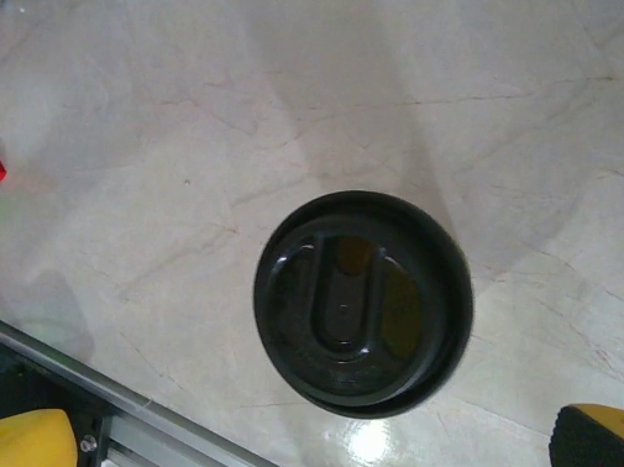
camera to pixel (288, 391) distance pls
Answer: 32.6 centimeters.
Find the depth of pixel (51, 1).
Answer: 41.6 centimeters.
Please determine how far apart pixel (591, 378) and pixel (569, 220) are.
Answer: 8.3 centimeters.
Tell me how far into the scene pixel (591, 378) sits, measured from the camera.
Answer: 24.9 centimeters.
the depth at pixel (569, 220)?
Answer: 25.3 centimeters.
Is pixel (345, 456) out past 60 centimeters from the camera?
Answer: No.
